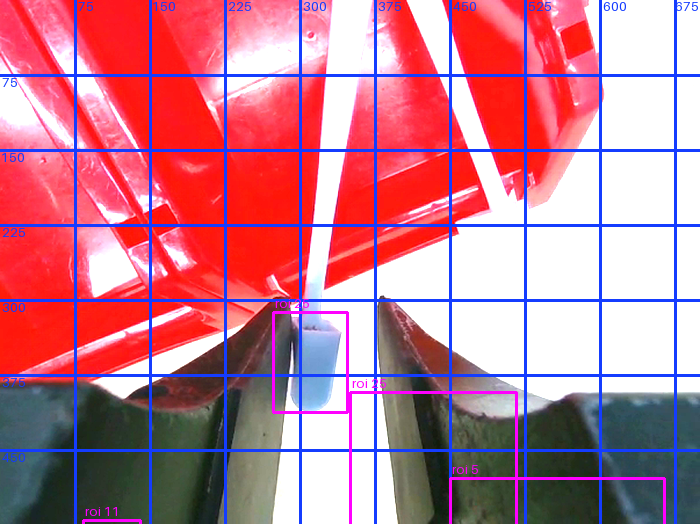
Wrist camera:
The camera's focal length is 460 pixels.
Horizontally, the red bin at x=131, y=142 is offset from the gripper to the left.
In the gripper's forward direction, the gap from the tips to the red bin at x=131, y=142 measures 0.011 metres.
